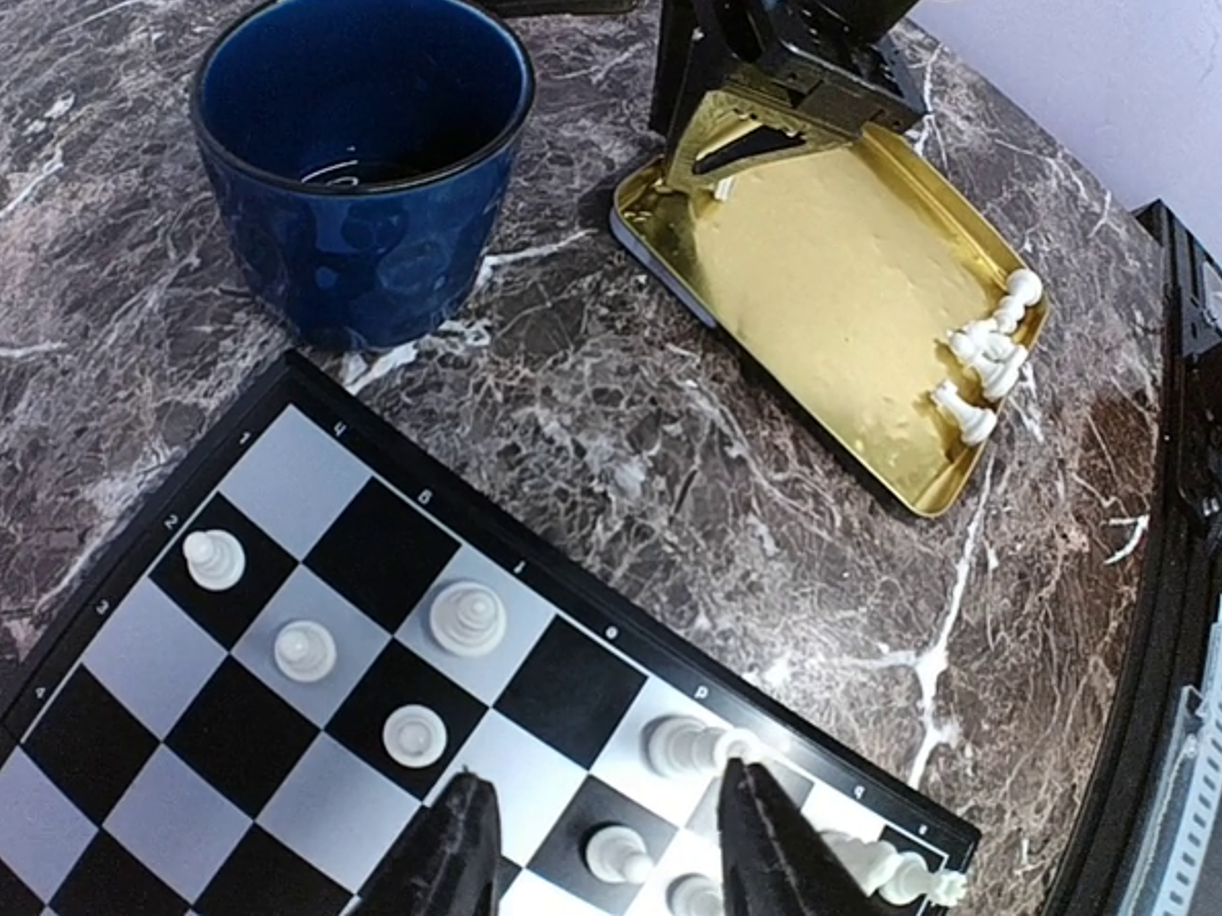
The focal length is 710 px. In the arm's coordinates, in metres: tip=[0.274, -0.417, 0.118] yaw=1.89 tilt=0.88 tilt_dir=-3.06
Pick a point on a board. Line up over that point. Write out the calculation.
Board: at (157, 773)
Spot straight below the gripper: (518, 766)
Offset right in the image ≈ -0.096 m
Offset up in the image ≈ -0.010 m
Image right, in the arm's axes = (cos(yaw), sin(yaw)) = (cos(1.89), sin(1.89)) = (-0.314, 0.949)
Image up, in the arm's axes = (-sin(yaw), cos(yaw)) = (-0.949, -0.314)
Move = offset right × image right + offset up × image up = -0.096 × (-0.314, 0.949) + (-0.010) × (-0.949, -0.314) = (0.040, -0.088) m
Goal = tip + move = (0.274, -0.417) + (0.040, -0.088) = (0.314, -0.505) m
Distance to move = √(0.040² + (-0.088)²) = 0.097 m
Lined up before moving (within 0.02 m)? 0.097 ≥ 0.02, so no
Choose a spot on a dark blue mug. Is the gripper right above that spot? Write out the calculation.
Dark blue mug: at (362, 105)
Spot straight below the gripper: (518, 766)
Offset right in the image ≈ -0.065 m
Offset up in the image ≈ 0.195 m
Image right, in the arm's axes = (cos(yaw), sin(yaw)) = (cos(1.89), sin(1.89)) = (-0.314, 0.949)
Image up, in the arm's axes = (-sin(yaw), cos(yaw)) = (-0.949, -0.314)
Move = offset right × image right + offset up × image up = -0.065 × (-0.314, 0.949) + 0.195 × (-0.949, -0.314) = (-0.165, -0.123) m
Goal = tip + move = (0.274, -0.417) + (-0.165, -0.123) = (0.109, -0.540) m
Distance to move = √((-0.165)² + (-0.123)²) = 0.206 m
Lined up (within 0.02 m)? 0.206 ≥ 0.02, so no
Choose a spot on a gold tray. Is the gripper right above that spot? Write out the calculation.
Gold tray: at (838, 263)
Spot straight below the gripper: (518, 766)
Offset right in the image ≈ 0.133 m
Offset up in the image ≈ 0.192 m
Image right, in the arm's axes = (cos(yaw), sin(yaw)) = (cos(1.89), sin(1.89)) = (-0.314, 0.949)
Image up, in the arm's axes = (-sin(yaw), cos(yaw)) = (-0.949, -0.314)
Move = offset right × image right + offset up × image up = 0.133 × (-0.314, 0.949) + 0.192 × (-0.949, -0.314) = (-0.224, 0.066) m
Goal = tip + move = (0.274, -0.417) + (-0.224, 0.066) = (0.050, -0.351) m
Distance to move = √((-0.224)² + 0.066²) = 0.234 m
Lined up (within 0.02 m)? 0.234 ≥ 0.02, so no
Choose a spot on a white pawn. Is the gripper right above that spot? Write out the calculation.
White pawn: at (974, 422)
Spot straight below the gripper: (518, 766)
Offset right in the image ≈ 0.181 m
Offset up in the image ≈ 0.118 m
Image right, in the arm's axes = (cos(yaw), sin(yaw)) = (cos(1.89), sin(1.89)) = (-0.314, 0.949)
Image up, in the arm's axes = (-sin(yaw), cos(yaw)) = (-0.949, -0.314)
Move = offset right × image right + offset up × image up = 0.181 × (-0.314, 0.949) + 0.118 × (-0.949, -0.314) = (-0.169, 0.135) m
Goal = tip + move = (0.274, -0.417) + (-0.169, 0.135) = (0.105, -0.282) m
Distance to move = √((-0.169)² + 0.135²) = 0.216 m
Lined up (within 0.02 m)? 0.216 ≥ 0.02, so no
